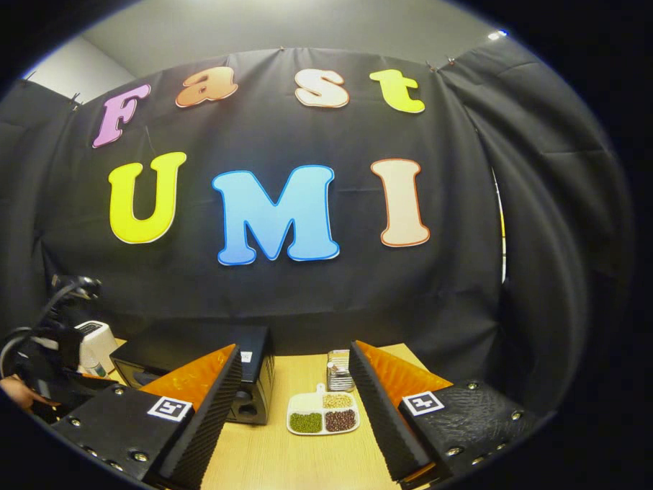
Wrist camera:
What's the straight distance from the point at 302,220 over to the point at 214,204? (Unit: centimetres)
Roughly 25.5 centimetres.

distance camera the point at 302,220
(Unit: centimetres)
The camera is 61.3 centimetres from the point at 302,220.

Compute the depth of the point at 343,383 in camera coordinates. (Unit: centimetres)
48.1 centimetres.

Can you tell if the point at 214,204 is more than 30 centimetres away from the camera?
yes

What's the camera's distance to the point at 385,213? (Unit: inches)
About 25.4 inches from the camera.

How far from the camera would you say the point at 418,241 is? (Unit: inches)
About 26.2 inches from the camera.

